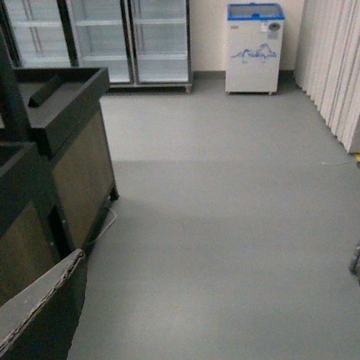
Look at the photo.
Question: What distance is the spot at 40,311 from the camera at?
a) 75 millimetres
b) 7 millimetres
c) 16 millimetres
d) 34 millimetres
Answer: a) 75 millimetres

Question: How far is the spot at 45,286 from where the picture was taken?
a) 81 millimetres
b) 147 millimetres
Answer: a) 81 millimetres

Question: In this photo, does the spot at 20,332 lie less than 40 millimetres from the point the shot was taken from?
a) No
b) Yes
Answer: a) No

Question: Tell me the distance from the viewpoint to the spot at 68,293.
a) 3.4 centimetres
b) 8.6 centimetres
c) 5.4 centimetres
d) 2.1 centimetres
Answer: b) 8.6 centimetres

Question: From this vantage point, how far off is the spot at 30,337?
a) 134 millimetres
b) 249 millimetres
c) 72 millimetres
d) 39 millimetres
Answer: c) 72 millimetres

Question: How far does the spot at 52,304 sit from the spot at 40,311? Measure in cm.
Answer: 0.5 centimetres

